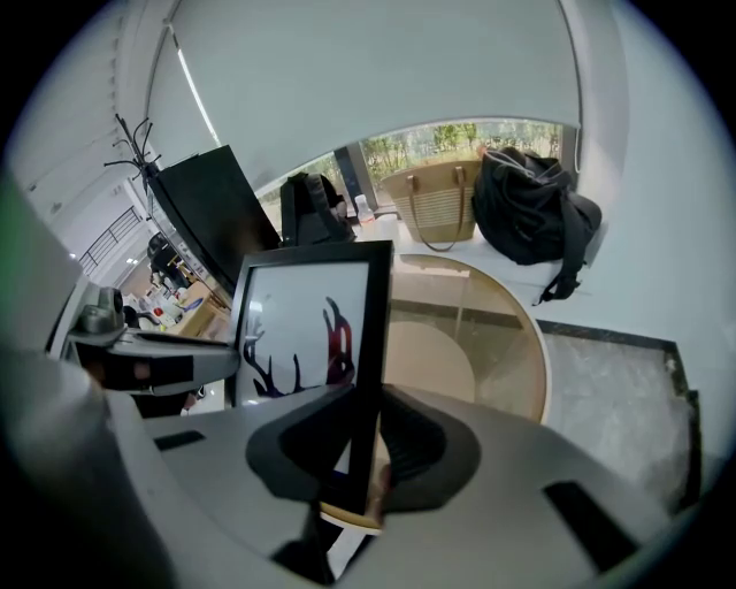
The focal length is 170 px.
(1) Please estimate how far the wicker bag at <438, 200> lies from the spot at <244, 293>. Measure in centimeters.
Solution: Somewhere around 56.1 centimeters.
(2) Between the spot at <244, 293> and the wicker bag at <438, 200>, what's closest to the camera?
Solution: The spot at <244, 293> is closer.
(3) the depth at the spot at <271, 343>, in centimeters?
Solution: I'd estimate 13.0 centimeters.
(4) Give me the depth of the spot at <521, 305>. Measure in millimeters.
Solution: 277 millimeters.
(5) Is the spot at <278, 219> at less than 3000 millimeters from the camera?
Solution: Yes
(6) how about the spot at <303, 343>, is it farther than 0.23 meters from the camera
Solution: No
